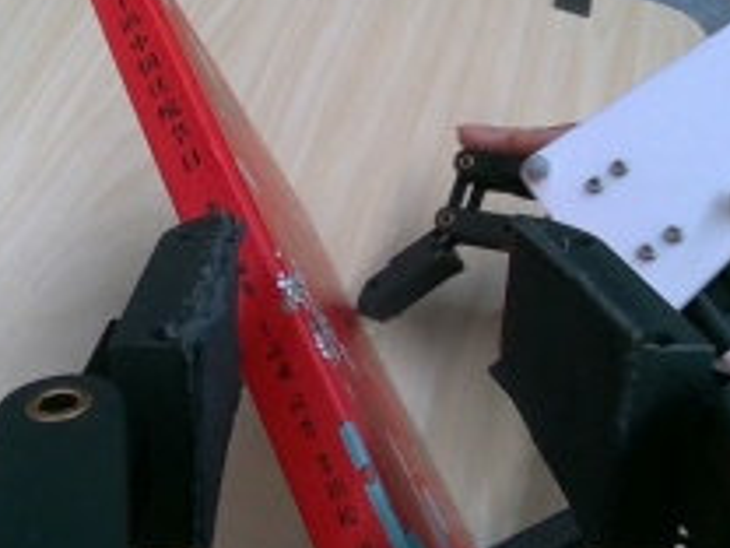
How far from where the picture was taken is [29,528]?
0.179 ft

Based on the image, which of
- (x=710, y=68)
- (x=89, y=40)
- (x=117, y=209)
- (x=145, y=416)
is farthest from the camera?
(x=89, y=40)

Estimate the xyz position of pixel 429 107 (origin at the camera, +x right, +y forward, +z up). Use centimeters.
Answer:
(3.1, 37.3, 8.2)

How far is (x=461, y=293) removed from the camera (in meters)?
0.318

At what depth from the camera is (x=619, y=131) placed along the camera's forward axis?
198 millimetres

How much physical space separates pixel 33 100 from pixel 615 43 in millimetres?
312

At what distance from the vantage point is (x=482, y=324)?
0.311 metres

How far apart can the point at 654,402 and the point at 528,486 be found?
0.214 metres

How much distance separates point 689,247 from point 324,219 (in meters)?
0.164

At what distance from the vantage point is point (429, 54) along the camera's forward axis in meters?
0.395

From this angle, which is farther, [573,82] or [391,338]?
[573,82]

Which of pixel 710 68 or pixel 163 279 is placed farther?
pixel 710 68

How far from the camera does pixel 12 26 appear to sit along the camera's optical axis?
1.138 feet

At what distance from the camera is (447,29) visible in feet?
1.340

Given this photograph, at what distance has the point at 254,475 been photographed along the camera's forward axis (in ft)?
0.850

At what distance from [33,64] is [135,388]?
0.314m

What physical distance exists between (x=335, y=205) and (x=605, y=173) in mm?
149

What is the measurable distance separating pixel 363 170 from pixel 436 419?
118 mm

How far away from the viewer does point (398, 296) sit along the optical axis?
286 millimetres

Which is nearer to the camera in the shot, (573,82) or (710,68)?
(710,68)

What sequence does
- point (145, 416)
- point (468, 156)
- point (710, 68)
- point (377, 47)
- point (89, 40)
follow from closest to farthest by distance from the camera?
point (145, 416), point (710, 68), point (468, 156), point (89, 40), point (377, 47)

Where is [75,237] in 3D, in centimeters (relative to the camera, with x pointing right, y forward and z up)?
(-11.5, 29.3, 1.4)

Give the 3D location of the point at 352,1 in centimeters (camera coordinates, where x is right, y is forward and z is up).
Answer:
(-0.7, 40.5, 14.8)
